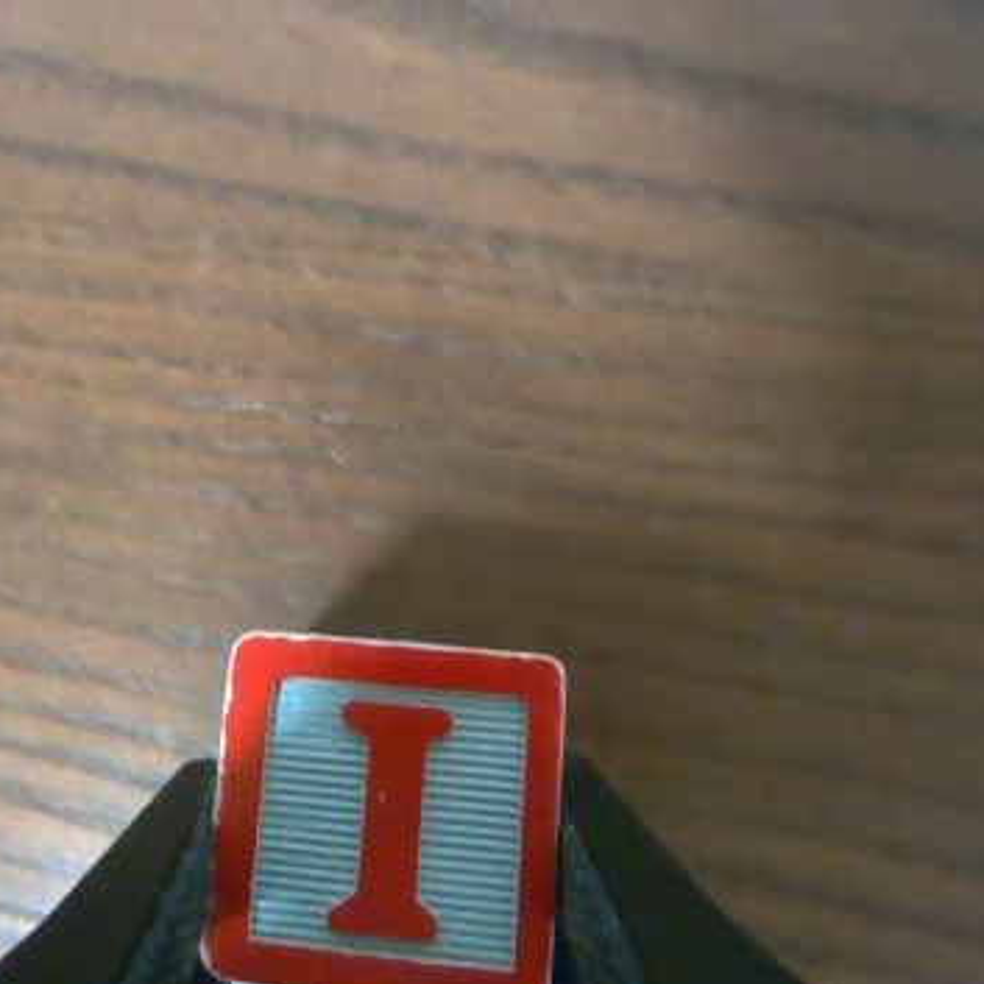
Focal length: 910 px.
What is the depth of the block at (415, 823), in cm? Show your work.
Physical size ~ 2.9 cm
Opposite edges: (216, 806), (554, 835)
Size in pixels = sqrt((554 - 216)**2 + (835 - 806)**2) = 339 px
Depth = focal length * physical size / size in pixels = 910 * 2.9 / 339 = 7.8 cm
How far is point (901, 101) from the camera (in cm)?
11.5
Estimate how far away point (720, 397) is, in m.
0.11
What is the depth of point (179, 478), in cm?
12.0
